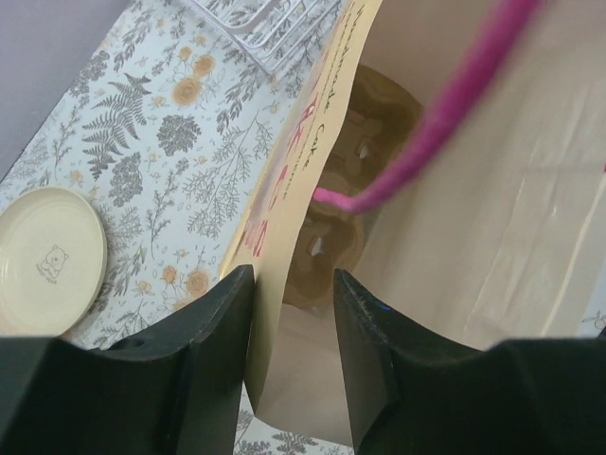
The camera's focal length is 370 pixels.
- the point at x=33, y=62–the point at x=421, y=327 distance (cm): 63.0
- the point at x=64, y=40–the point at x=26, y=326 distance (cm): 39.5
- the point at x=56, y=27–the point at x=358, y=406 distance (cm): 62.6
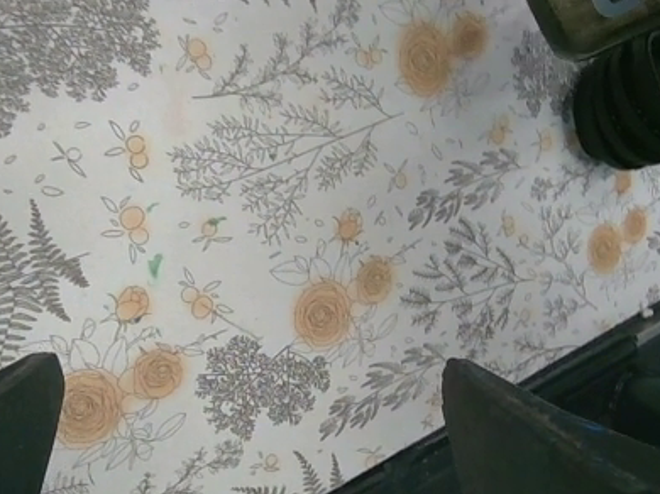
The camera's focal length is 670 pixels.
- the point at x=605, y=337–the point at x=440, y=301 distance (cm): 17.6
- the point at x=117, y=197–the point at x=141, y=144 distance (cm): 2.9
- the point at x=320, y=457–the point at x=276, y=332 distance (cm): 8.5
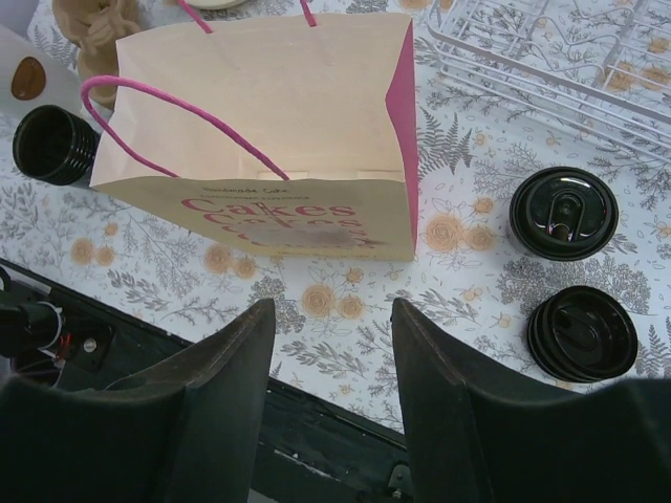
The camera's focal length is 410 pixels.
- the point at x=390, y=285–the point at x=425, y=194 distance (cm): 11.8
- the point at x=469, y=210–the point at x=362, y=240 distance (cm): 15.9
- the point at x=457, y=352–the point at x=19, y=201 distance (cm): 74.7
